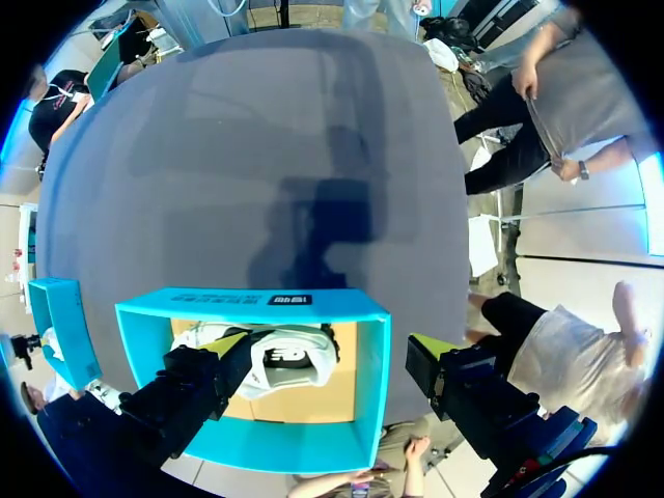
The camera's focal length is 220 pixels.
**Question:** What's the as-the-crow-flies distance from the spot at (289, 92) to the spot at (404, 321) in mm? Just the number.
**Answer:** 487

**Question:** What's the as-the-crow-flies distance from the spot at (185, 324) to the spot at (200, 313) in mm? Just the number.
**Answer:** 190

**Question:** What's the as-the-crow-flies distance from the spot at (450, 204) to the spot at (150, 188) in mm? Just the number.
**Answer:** 603

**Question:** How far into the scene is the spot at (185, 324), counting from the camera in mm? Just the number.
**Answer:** 330

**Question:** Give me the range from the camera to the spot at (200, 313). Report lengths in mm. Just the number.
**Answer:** 206

